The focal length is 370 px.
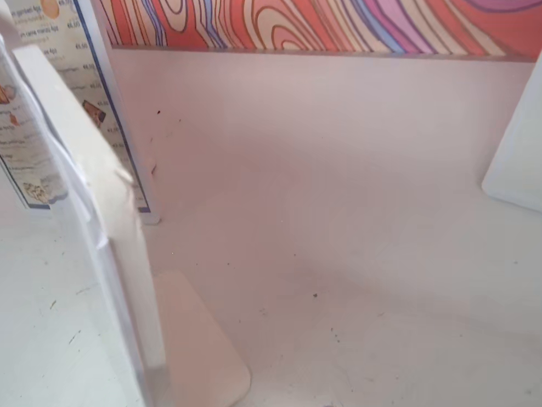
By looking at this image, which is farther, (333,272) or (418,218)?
(418,218)

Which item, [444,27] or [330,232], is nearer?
[330,232]

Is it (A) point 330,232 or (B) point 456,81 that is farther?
(B) point 456,81

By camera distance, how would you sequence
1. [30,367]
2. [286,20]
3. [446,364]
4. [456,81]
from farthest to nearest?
[286,20], [456,81], [30,367], [446,364]

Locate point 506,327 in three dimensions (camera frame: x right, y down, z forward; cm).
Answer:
(18.7, 9.6, 33.7)

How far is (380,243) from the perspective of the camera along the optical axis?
39.7 centimetres

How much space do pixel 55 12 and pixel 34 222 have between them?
285mm

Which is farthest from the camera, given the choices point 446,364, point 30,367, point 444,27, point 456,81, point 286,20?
point 286,20

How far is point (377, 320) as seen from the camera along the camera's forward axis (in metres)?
0.350

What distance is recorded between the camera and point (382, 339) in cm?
33.9

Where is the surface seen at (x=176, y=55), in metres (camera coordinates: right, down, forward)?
(-0.181, -0.255, 0.676)

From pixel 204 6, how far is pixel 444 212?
1.644ft

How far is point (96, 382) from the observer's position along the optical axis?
33.7 cm

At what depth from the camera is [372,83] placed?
0.544m

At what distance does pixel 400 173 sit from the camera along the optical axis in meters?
0.446

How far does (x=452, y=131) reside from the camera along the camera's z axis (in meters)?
0.473

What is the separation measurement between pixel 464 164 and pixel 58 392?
482 mm

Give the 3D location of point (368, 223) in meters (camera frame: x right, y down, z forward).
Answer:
(0.098, 0.020, 0.412)

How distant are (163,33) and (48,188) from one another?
0.407 m

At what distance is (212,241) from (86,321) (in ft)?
0.536

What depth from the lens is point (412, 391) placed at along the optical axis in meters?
0.313

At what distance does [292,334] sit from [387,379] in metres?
0.083

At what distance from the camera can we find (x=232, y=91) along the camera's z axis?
58.7cm
